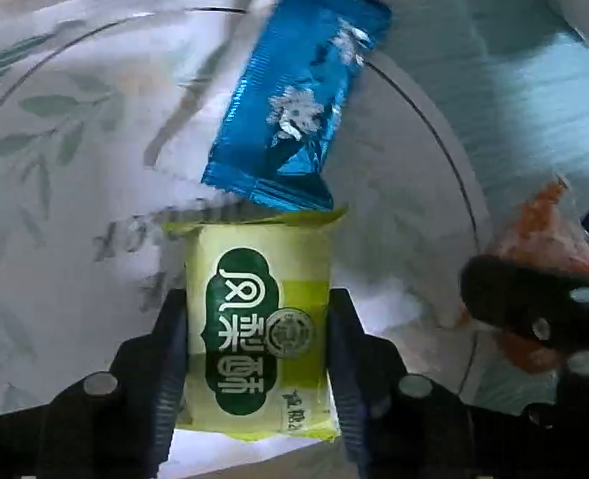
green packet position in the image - column 256, row 329
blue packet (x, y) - column 295, row 107
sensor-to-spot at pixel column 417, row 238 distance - 13.9cm
